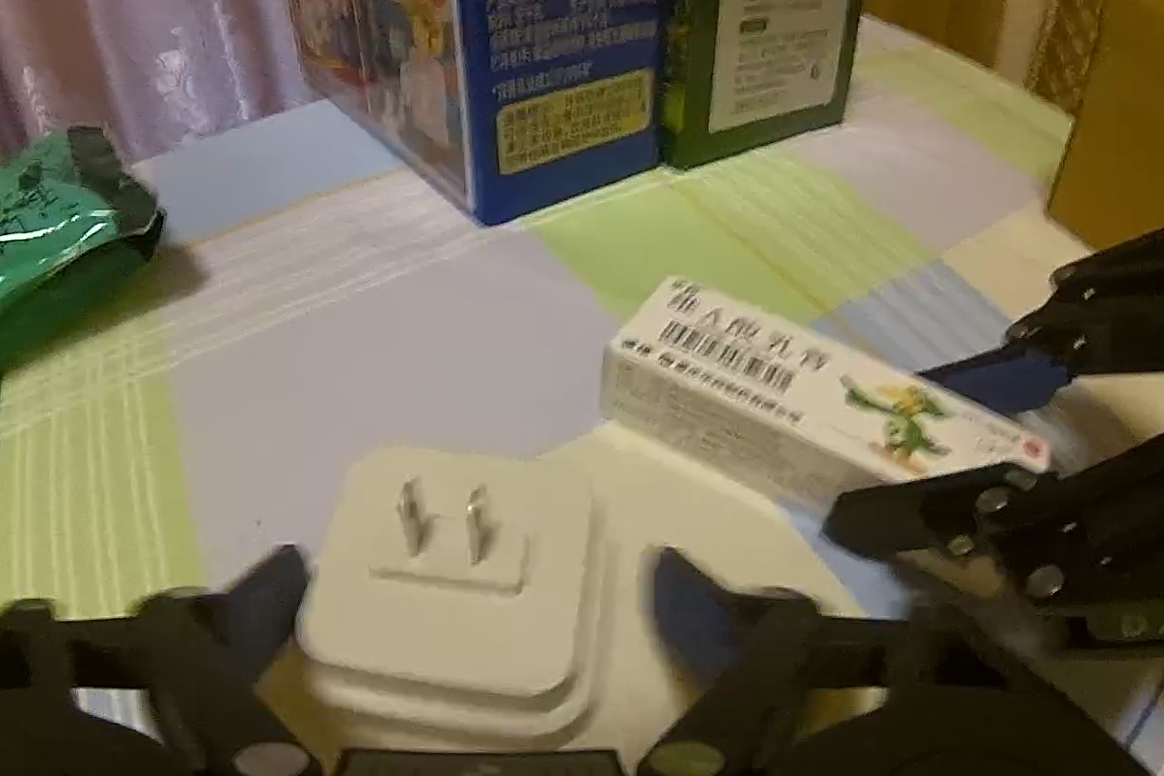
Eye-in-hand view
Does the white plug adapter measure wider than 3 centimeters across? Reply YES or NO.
YES
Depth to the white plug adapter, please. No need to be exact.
about 13 centimeters
